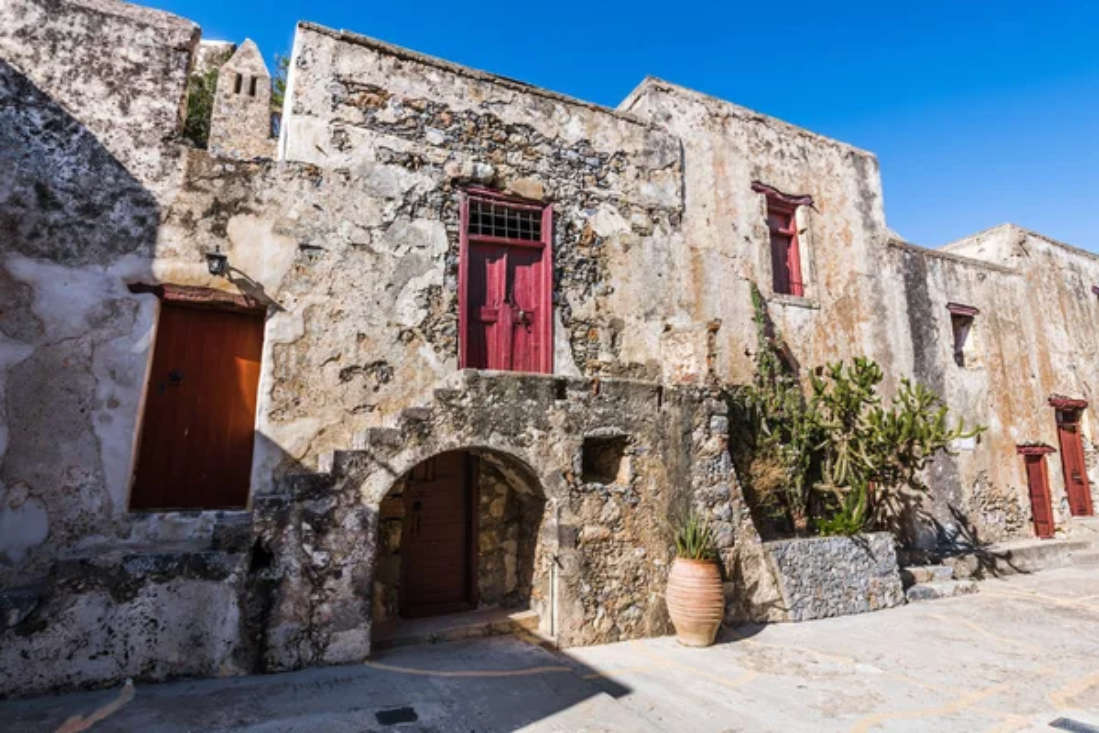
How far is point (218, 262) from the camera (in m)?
5.90
